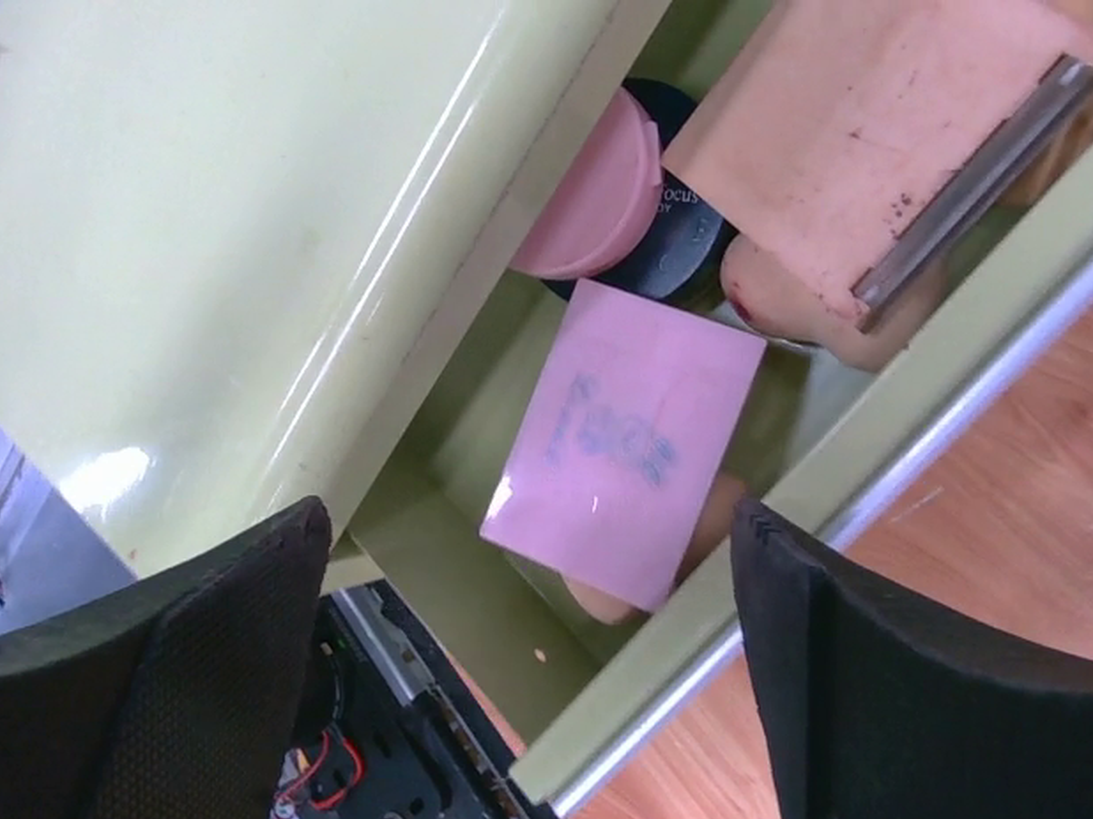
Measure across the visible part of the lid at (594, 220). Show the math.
Actual size ≈ 4.4 cm
Edges: (559, 278), (653, 126)
Apparent size = √((653 − 559)² + (278 − 126)²) = 179 px
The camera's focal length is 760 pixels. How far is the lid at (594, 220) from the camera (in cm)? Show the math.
Depth = focal length × actual size / apparent size = 760 × 4.4 / 179 = 18.7 cm
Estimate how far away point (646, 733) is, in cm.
18.1
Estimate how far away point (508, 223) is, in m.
0.162
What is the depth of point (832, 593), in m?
0.096
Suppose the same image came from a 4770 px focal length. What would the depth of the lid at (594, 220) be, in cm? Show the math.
Depth = focal length × actual size / apparent size = 4770 × 4.4 / 179 = 117.3 cm
